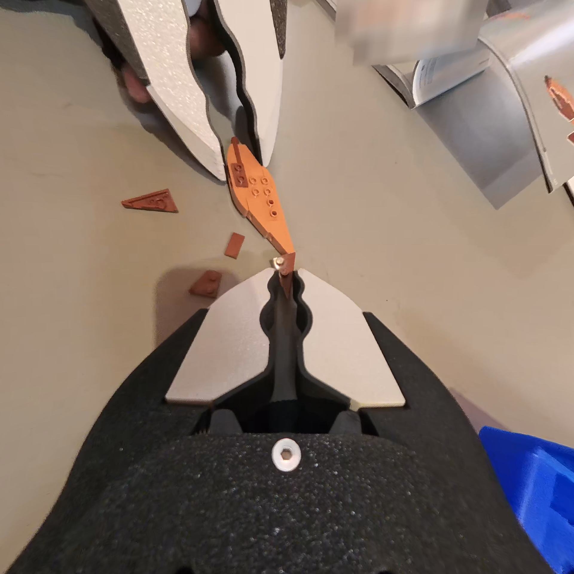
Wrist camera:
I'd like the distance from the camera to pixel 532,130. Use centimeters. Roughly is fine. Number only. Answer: 16
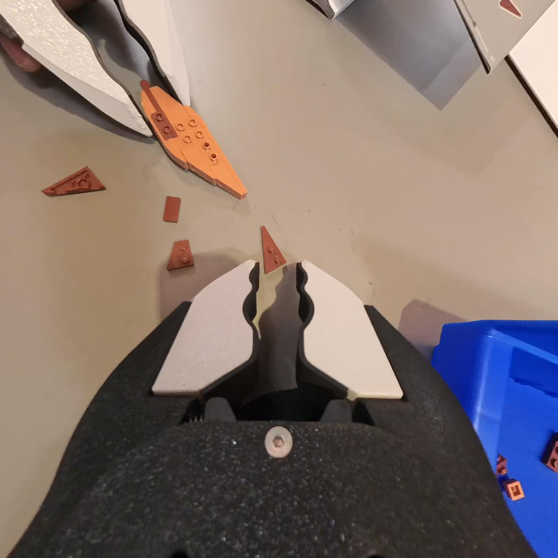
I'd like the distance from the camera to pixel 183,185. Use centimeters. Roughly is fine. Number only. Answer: 15
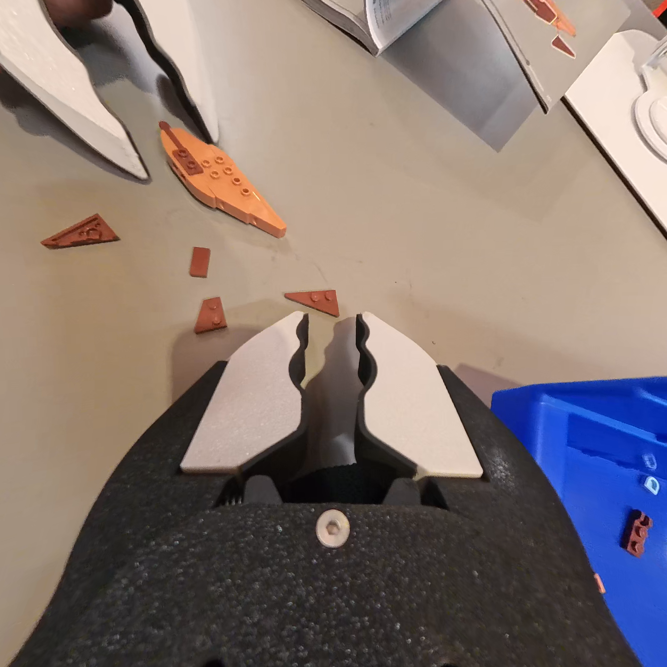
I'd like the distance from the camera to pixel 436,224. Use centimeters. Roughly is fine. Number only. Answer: 18
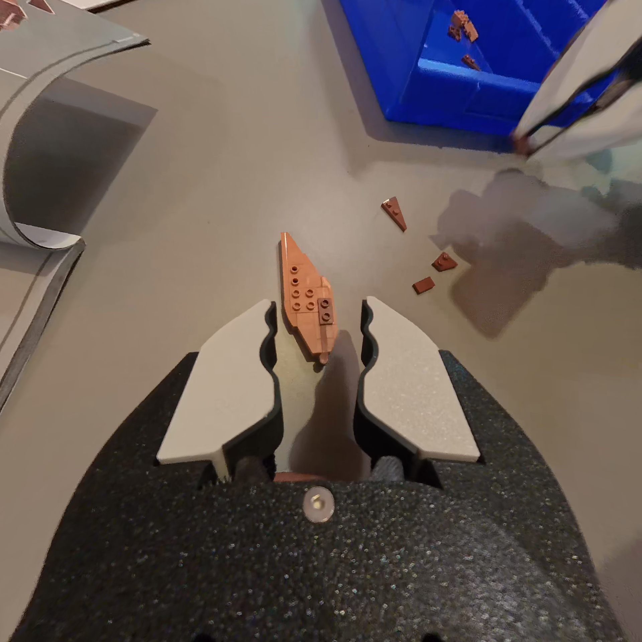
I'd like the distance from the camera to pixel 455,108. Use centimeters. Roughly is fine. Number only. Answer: 24
